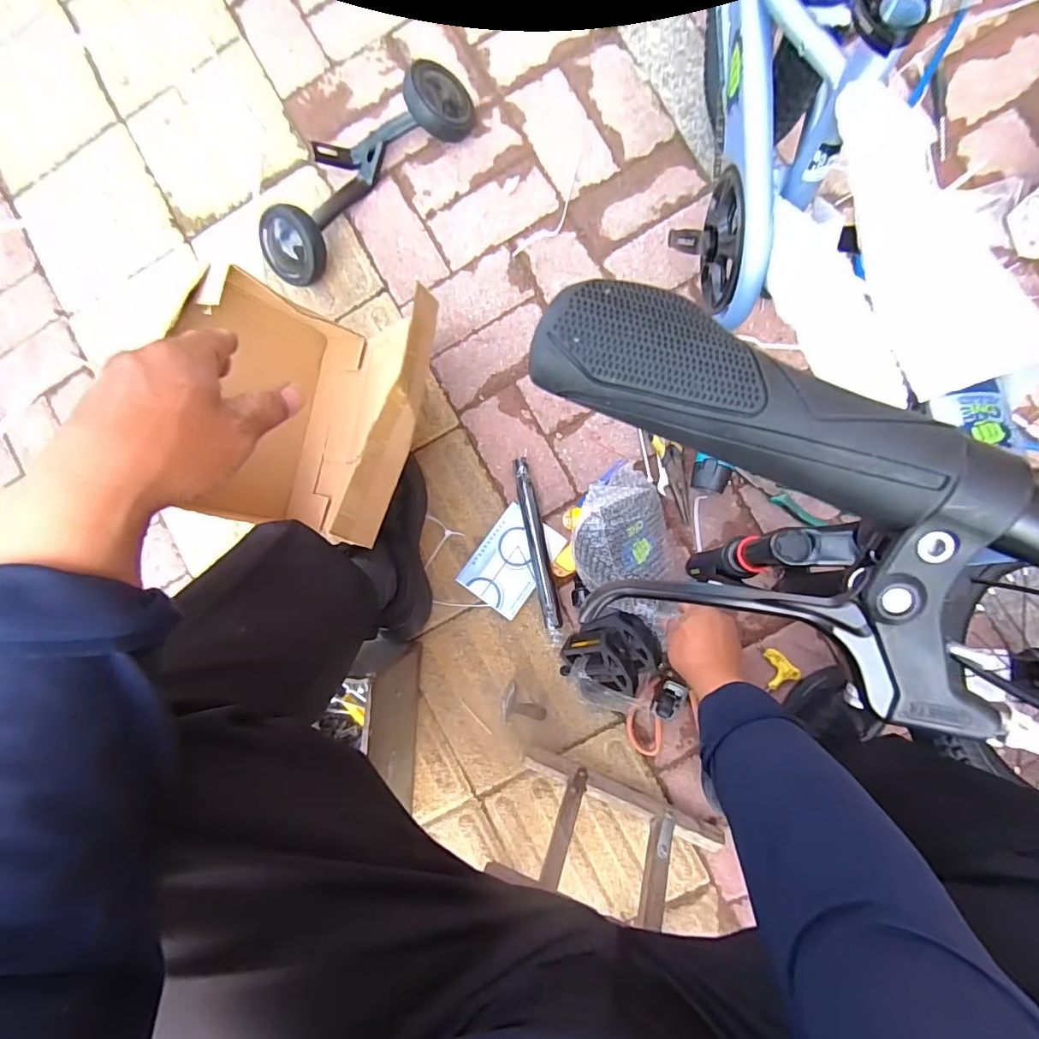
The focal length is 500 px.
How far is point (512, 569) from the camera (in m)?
0.72
